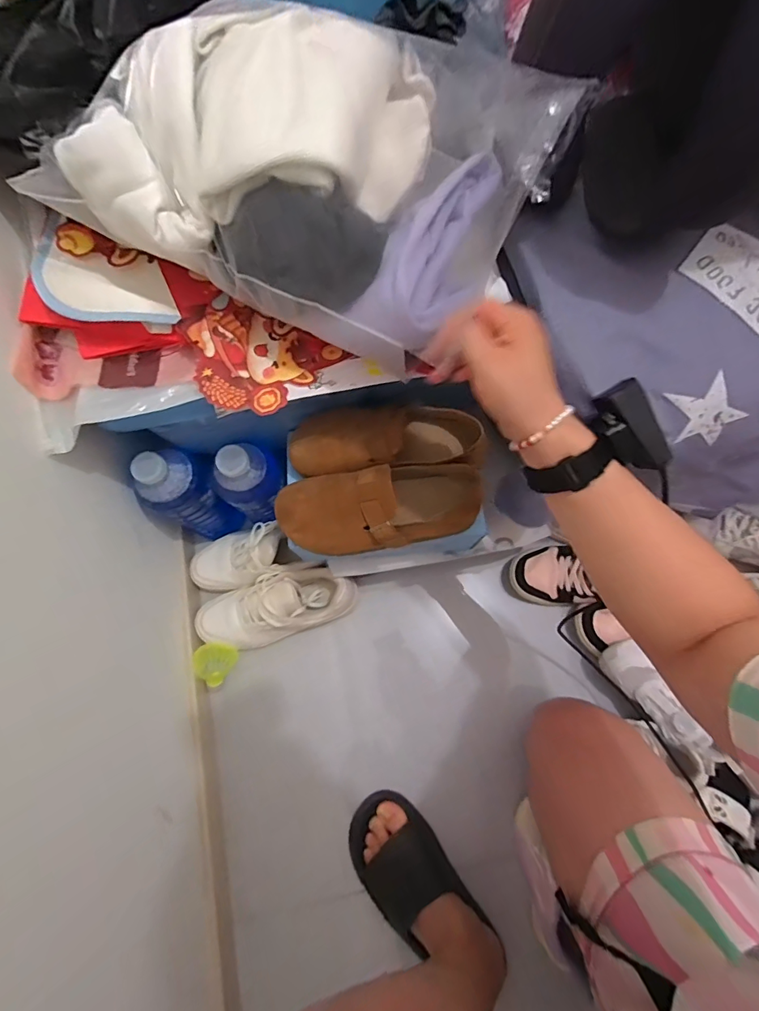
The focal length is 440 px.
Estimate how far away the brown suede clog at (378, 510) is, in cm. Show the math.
Edges: (278, 524), (482, 491)
Physical size parallel to the image plane ≈ 24.5 cm
Size in the image = √((482 - 278)² + (524 - 491)²) = 207 px
Distance = focal length × physical size / size in the image = 440 × 24.5 / 207 = 52.1 cm
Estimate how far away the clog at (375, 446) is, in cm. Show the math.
Edges: (287, 448), (484, 433)
Physical size parallel to the image plane ≈ 25.2 cm
Size in the image = √((484 - 287)² + (448 - 433)²) = 198 px
Distance = focal length × physical size / size in the image = 440 × 25.2 / 198 = 56.0 cm
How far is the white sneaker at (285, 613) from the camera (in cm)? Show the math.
Edges: (198, 637), (351, 580)
Physical size parallel to the image plane ≈ 26.2 cm
Size in the image = √((351 - 198)² + (637 - 580)²) = 163 px
Distance = focal length × physical size / size in the image = 440 × 26.2 / 163 = 70.7 cm
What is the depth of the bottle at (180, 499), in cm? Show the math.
Edges: (147, 450), (213, 540)
Physical size parallel to the image plane ≈ 17.2 cm
Size in the image = √((213 - 147)² + (540 - 450)²) = 112 px
Distance = focal length × physical size / size in the image = 440 × 17.2 / 112 = 67.6 cm
